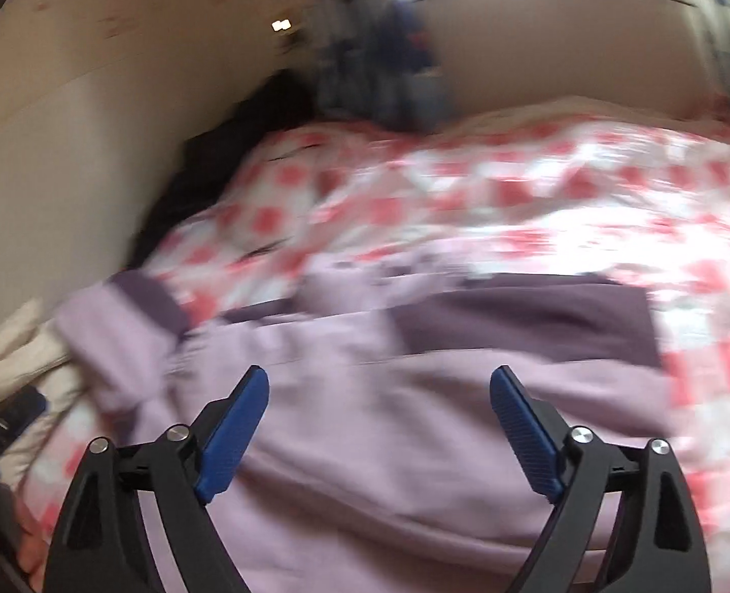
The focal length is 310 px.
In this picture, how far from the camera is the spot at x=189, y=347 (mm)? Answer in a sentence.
The spot at x=189, y=347 sits about 330 millimeters away.
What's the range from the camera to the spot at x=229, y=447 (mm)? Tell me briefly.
Maybe 77 millimeters.
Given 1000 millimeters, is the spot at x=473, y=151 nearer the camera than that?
yes
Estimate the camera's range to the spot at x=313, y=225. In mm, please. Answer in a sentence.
I'd estimate 552 millimeters.
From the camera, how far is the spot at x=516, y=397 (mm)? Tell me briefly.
Looks like 86 millimeters.
